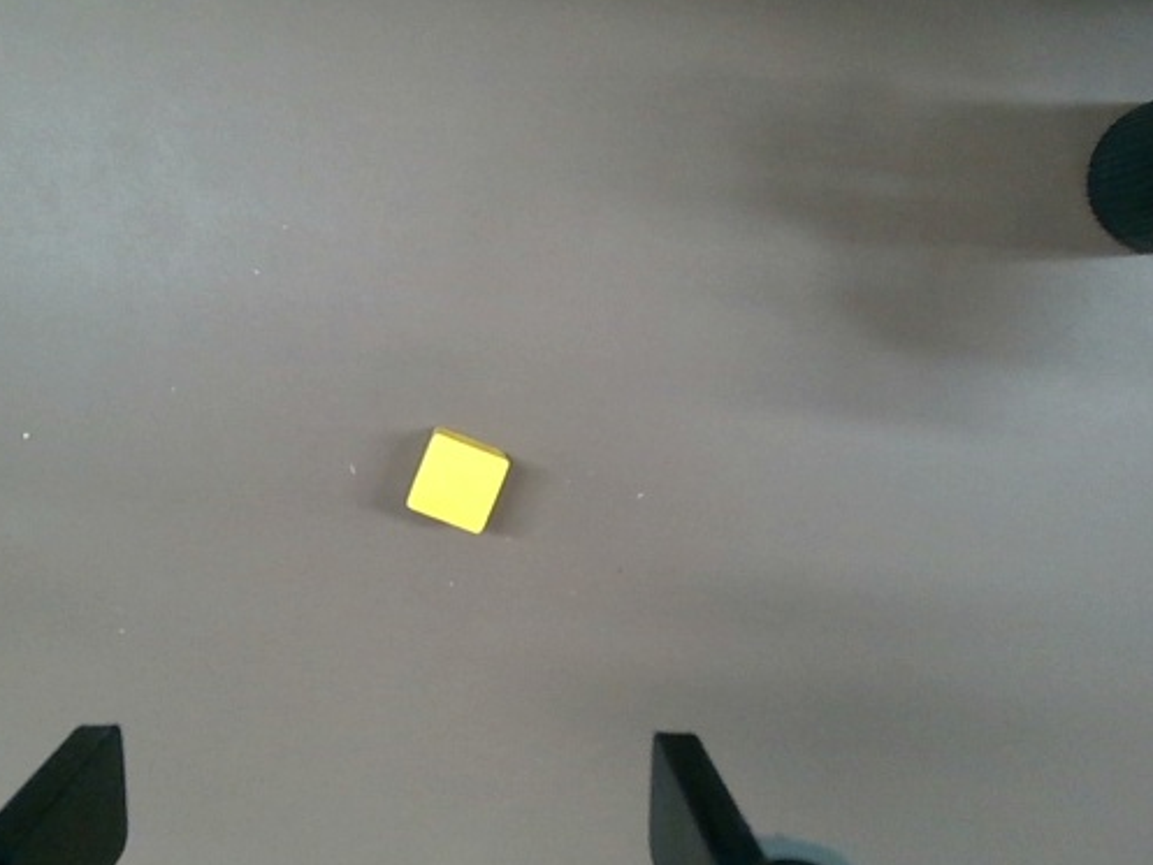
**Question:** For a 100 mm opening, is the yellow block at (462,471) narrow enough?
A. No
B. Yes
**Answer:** B

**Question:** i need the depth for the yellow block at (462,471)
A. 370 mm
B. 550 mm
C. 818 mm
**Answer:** B

